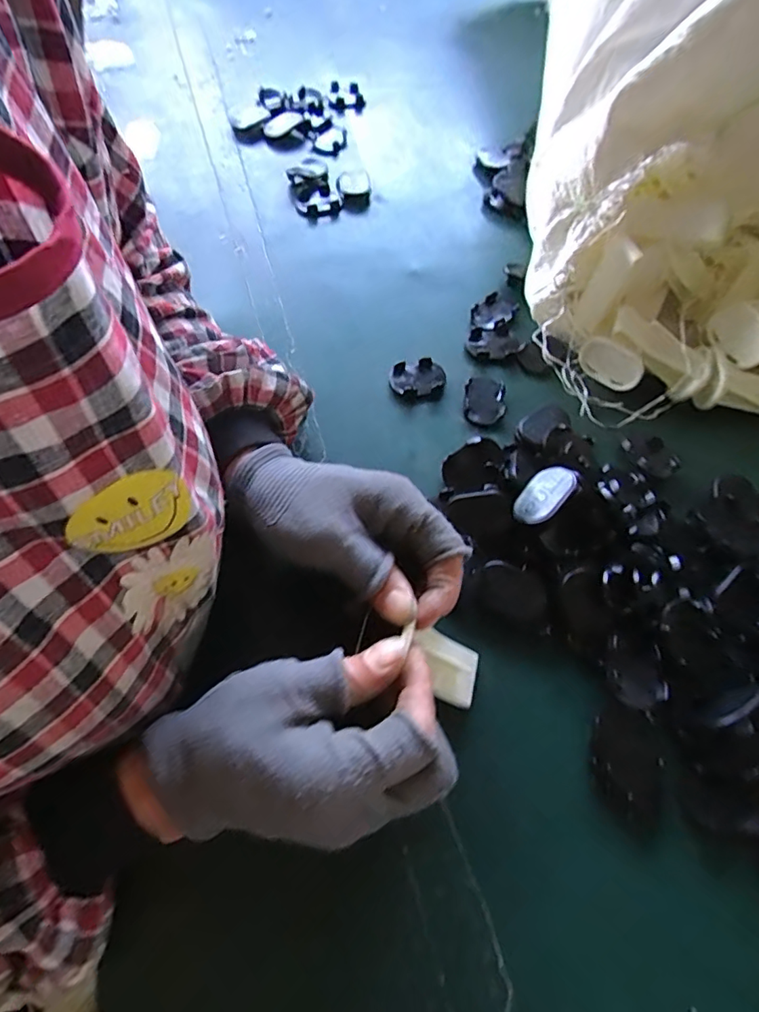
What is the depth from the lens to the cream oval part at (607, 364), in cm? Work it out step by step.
Edges: (580, 347), (641, 381)
True span across the view: about 5.3 cm
Apparent span = sqrt((641 - 580)^2 + (381 - 347)^2) = 70 px
Focal length: about 540 px
Depth = focal length * true span / apparent span = 540 * 5.3 / 70 = 40.9 cm
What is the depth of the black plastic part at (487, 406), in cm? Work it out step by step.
Edges: (484, 376), (484, 429)
True span across the view: about 4.0 cm
Apparent span = 429 - 376 = 53 px
Depth = focal length * true span / apparent span = 540 * 4.0 / 53 = 40.8 cm
